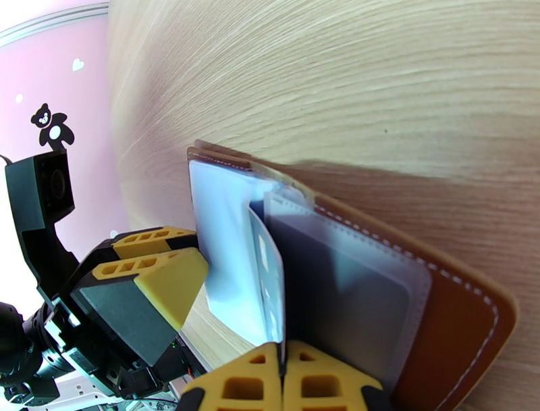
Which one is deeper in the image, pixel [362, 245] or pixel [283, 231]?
pixel [283, 231]
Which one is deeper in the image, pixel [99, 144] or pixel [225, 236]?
pixel [99, 144]
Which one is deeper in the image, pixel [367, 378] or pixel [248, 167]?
pixel [248, 167]
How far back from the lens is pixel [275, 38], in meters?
0.081
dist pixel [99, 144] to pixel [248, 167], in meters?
0.631
